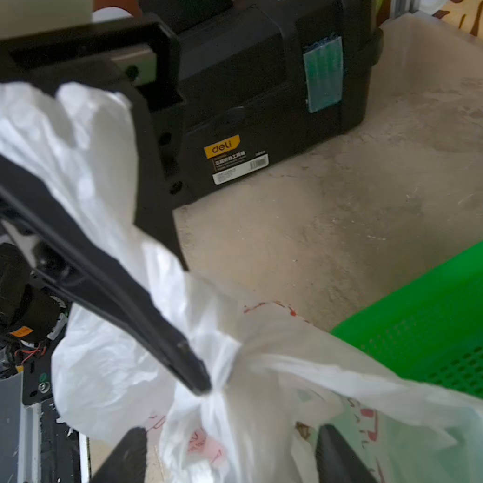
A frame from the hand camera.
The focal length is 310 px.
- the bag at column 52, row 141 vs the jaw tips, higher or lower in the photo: higher
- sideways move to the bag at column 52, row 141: left by 3.8 cm
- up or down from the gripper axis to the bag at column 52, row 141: up
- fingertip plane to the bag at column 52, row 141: 0.7 cm
